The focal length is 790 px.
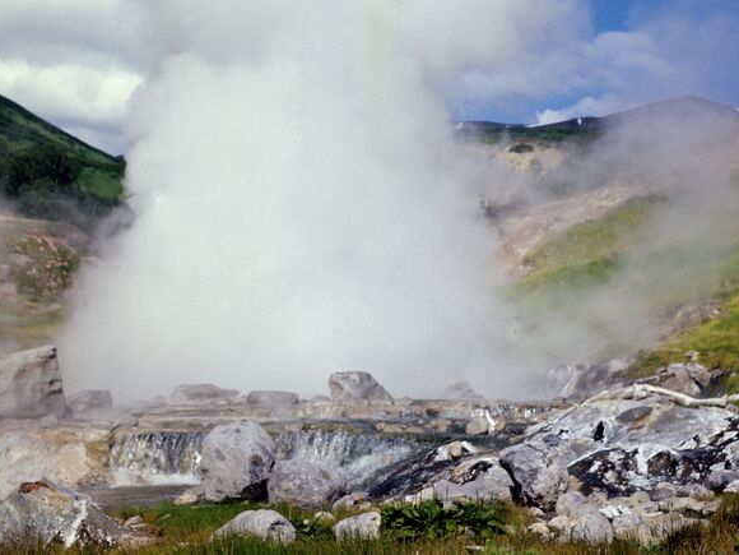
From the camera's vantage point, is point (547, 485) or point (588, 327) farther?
point (588, 327)

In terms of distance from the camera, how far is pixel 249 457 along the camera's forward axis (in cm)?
2319

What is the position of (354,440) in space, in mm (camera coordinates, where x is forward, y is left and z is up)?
(28608, 526, -5913)

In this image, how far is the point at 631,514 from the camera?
12630mm

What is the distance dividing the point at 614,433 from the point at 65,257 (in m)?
61.9

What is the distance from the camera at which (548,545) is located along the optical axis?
9.18m

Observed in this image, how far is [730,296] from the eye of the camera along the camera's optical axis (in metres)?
41.9

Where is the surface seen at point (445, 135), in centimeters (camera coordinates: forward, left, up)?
(7501, -723, 1347)

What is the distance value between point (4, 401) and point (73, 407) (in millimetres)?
4244

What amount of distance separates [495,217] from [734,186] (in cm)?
2363

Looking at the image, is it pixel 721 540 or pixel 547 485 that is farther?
pixel 547 485

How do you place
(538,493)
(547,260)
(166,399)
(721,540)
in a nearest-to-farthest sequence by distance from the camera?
1. (721,540)
2. (538,493)
3. (166,399)
4. (547,260)

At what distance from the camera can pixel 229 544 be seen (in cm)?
788

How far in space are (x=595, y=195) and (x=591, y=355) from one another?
32.8 meters

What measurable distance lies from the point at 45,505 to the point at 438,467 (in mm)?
12006

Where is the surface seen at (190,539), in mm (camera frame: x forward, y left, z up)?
(12929, 2920, -4264)

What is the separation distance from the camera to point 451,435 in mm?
28966

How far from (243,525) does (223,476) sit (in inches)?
469

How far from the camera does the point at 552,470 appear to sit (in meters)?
17.4

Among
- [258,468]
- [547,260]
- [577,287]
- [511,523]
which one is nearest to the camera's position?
[511,523]

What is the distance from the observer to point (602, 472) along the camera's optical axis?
1865cm

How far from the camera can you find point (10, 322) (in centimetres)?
5870

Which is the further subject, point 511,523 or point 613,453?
point 613,453
